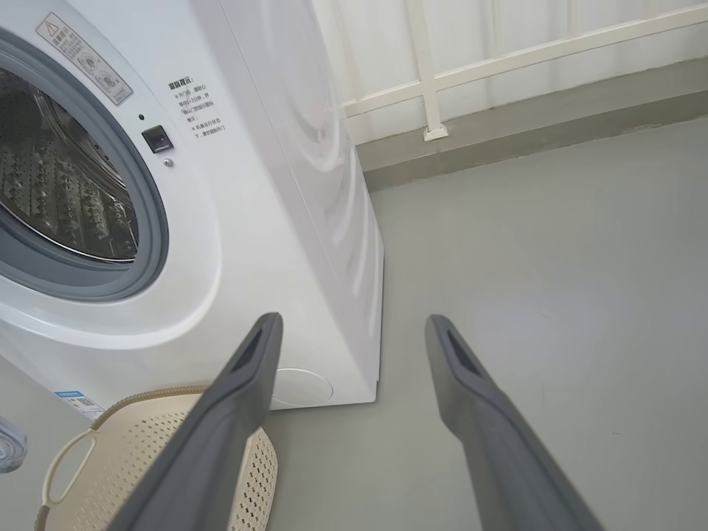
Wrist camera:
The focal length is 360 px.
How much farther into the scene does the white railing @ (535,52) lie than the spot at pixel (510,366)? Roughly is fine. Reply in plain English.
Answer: Behind the spot at pixel (510,366), at a greater camera distance, sits the white railing @ (535,52), by 41 cm.
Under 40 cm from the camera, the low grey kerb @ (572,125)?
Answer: No.
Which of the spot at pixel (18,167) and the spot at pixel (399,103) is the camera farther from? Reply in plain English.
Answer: Measured from the camera, the farther of the spot at pixel (18,167) and the spot at pixel (399,103) is the spot at pixel (399,103).
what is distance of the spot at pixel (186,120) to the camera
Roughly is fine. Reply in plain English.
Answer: The camera is separated from the spot at pixel (186,120) by 29 cm.
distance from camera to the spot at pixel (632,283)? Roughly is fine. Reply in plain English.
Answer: The spot at pixel (632,283) sits 58 cm from the camera.
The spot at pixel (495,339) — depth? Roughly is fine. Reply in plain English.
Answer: The distance between the camera and the spot at pixel (495,339) comes out to 58 cm.
